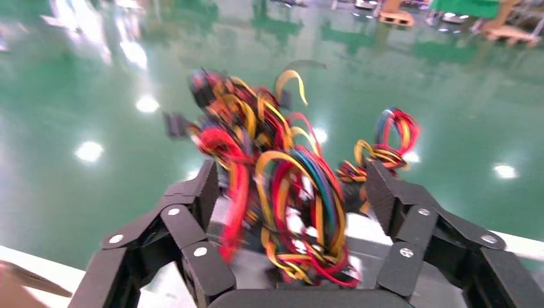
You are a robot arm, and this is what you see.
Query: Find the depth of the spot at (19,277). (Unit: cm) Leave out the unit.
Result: 27.1
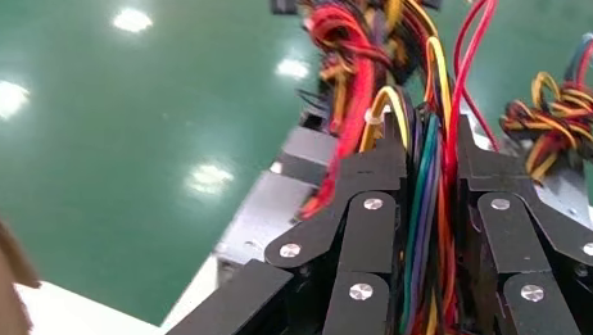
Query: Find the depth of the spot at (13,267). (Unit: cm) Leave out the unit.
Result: 42.6
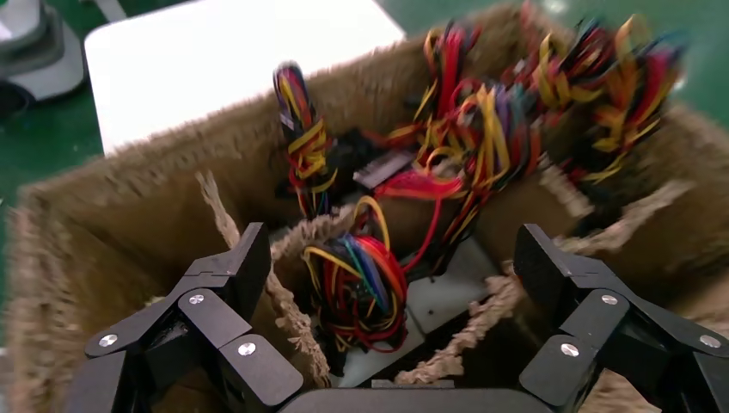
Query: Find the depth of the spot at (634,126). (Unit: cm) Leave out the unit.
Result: 23.3
